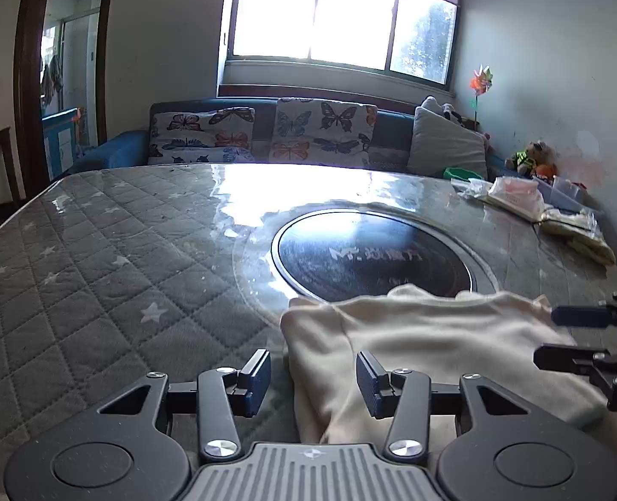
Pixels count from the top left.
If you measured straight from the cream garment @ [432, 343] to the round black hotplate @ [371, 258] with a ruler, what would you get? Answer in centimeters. 15.7 cm
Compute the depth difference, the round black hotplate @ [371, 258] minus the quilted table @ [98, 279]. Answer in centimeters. 9.0 cm
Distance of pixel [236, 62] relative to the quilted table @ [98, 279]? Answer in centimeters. 248.4 cm
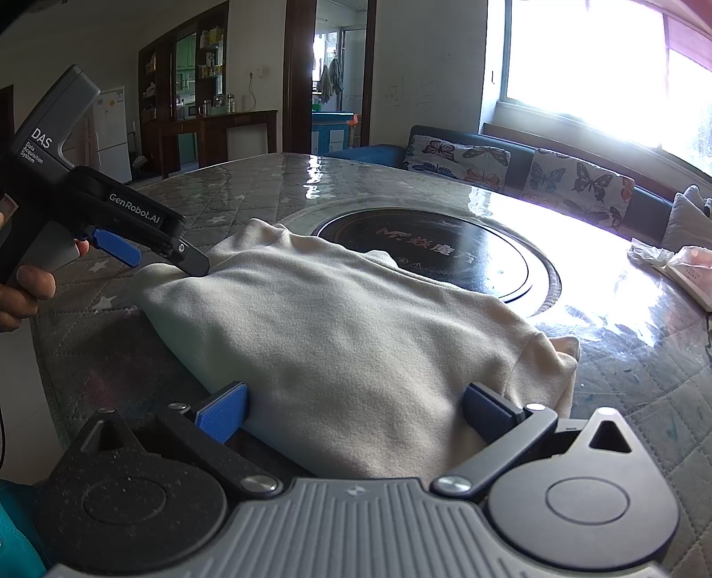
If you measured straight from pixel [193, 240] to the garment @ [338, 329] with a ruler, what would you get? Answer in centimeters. 24.1 cm
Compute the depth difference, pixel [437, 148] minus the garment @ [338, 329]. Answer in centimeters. 155.6 cm
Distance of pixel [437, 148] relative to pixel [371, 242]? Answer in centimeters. 169.5 cm
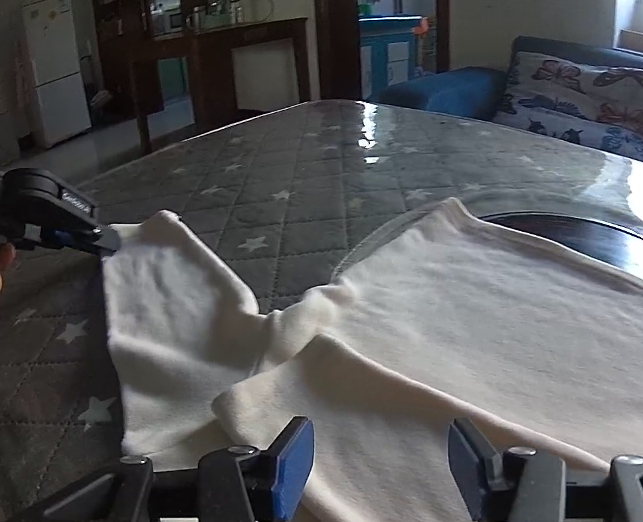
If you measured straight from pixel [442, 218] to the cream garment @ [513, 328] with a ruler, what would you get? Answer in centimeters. 13.6 cm
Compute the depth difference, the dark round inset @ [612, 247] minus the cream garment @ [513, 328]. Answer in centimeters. 7.8 cm
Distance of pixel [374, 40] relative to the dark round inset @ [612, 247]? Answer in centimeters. 330.3 cm
